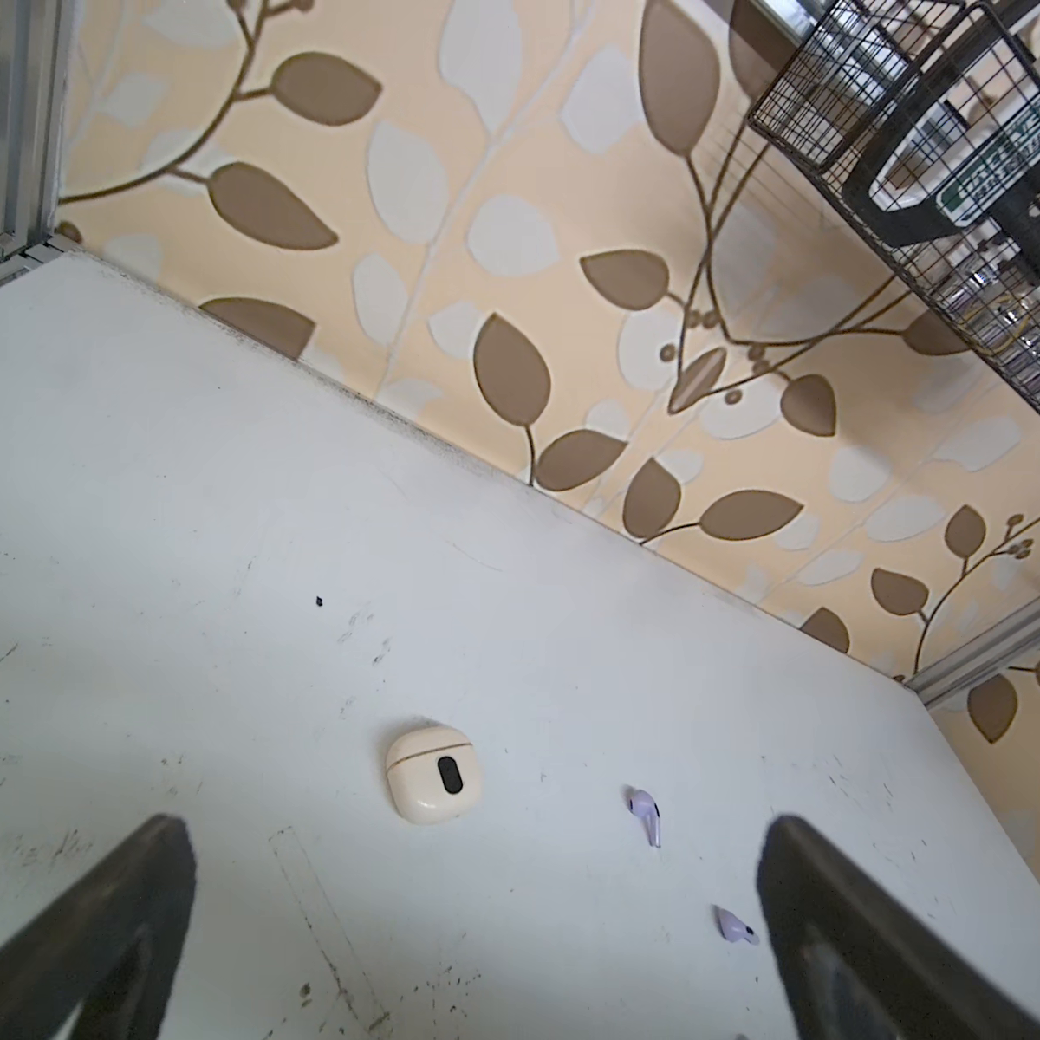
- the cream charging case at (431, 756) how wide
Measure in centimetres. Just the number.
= 5.0
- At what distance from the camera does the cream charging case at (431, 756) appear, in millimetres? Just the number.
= 311
